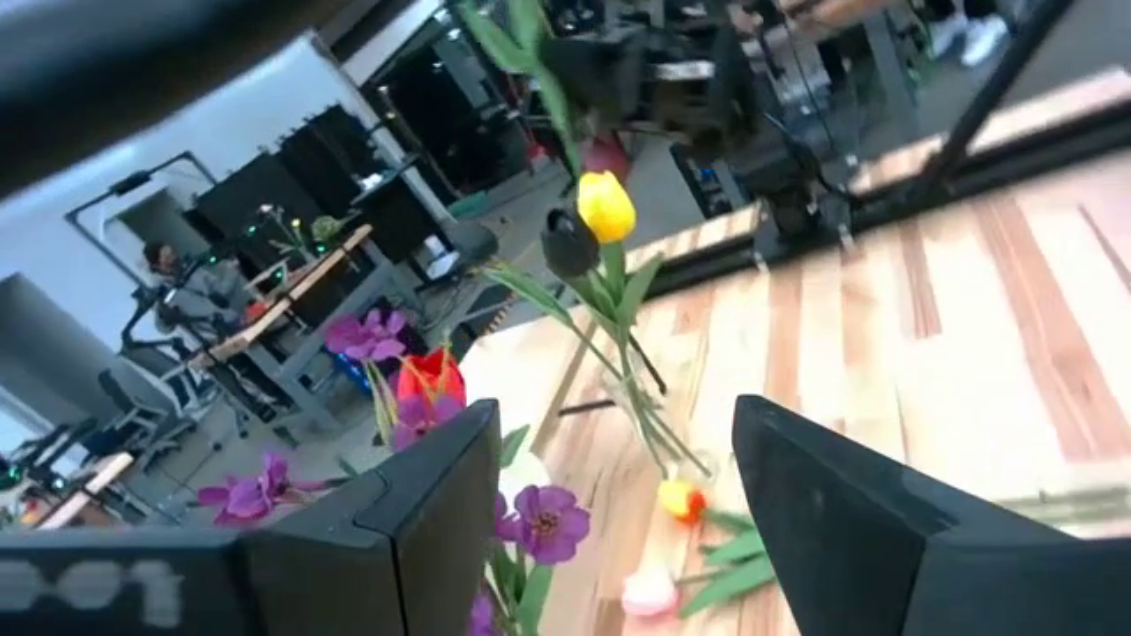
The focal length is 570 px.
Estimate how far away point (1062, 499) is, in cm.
36.1
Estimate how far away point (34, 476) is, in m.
2.652
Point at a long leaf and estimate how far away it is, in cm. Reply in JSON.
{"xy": [751, 575], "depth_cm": 43.2}
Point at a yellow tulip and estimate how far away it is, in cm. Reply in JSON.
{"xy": [607, 211], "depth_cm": 35.1}
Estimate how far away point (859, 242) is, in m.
0.686
